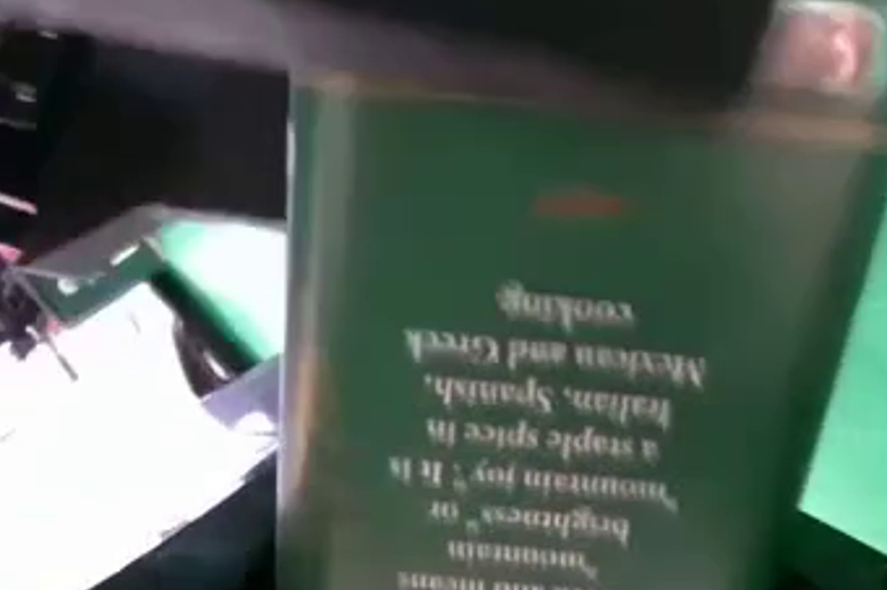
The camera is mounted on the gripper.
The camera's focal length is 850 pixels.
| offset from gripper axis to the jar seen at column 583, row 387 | right 0.002 m, up 0.031 m |
